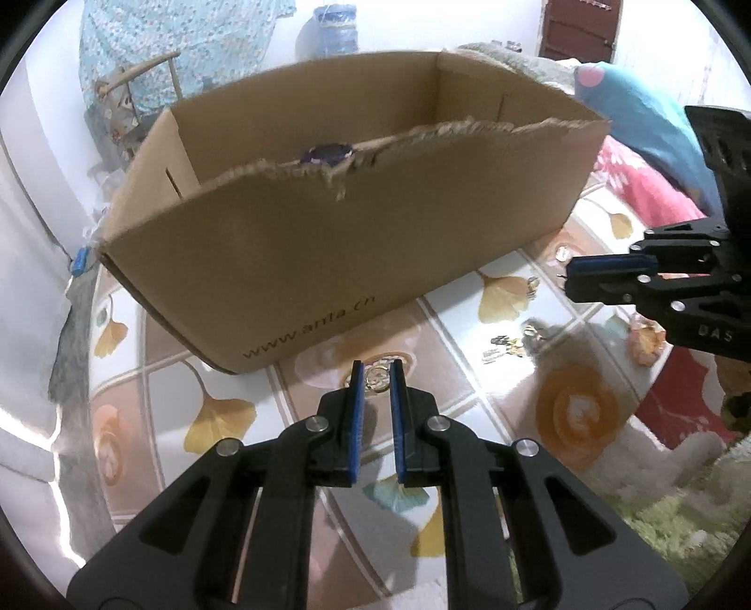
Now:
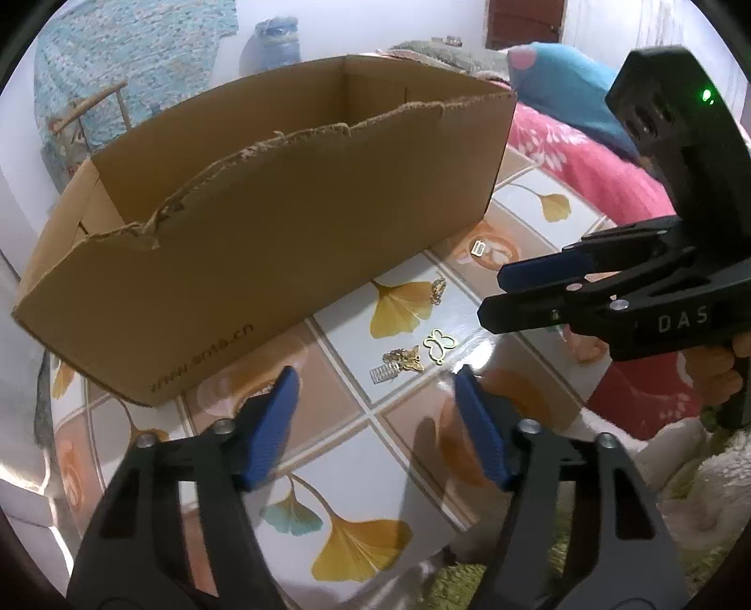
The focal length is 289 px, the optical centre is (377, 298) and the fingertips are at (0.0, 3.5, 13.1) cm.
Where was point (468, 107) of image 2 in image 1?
[582, 130]
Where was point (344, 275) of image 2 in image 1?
[461, 261]
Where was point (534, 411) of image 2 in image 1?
[608, 405]
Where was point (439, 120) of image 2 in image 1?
[562, 137]
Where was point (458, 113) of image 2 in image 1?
[575, 133]
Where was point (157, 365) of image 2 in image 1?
[261, 330]
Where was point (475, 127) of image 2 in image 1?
[579, 147]
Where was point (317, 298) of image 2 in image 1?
[431, 279]
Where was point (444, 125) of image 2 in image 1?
[563, 141]
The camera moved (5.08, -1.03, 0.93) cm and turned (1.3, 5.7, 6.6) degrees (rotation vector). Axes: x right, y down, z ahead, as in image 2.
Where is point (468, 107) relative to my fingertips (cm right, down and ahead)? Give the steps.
Match in image 1: (582, 130)
Lens distortion: too large to triangulate
Depth ≈ 12.6 cm
Right of the camera ≈ 4.9 cm
Down from the camera ≈ -10.4 cm
From the fingertips = (right, down, depth) - fingertips = (4.9, -10.4, 12.6) - (0.0, 3.5, 13.1) = (4.9, -13.9, -0.5) cm
Between the fingers? no
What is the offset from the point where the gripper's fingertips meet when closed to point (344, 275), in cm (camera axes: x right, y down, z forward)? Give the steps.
Match in image 1: (461, 261)
Lens distortion: small
With the camera's turn undone = (461, 261) rotated by (-1.3, -5.7, -6.6) degrees = (426, 261)
Shift in x = 426 - 344 = 82 px
Pixels from centre = 426 - 377 = 49 px
Depth = (focal length * move right - pixels from centre * move ahead) / shift = (289 * 5.08 - 49 * 0.93) / 82 = (1468.12 - 45.57) / 82 = 1422.55 / 82 = 17.3 cm
Right of the camera = (x - centre x) * depth / focal length = (344 - 377) * 17.3 / 289 = -2.0 cm
Down from the camera = (y - centre y) * depth / focal length = (275 - 298) * 17.3 / 289 = -1.4 cm
From the fingertips = (right, down, depth) - fingertips = (-2.0, -1.4, 17.3) - (0.0, 3.5, 13.1) = (-2.0, -4.9, 4.2) cm
Between the fingers? no
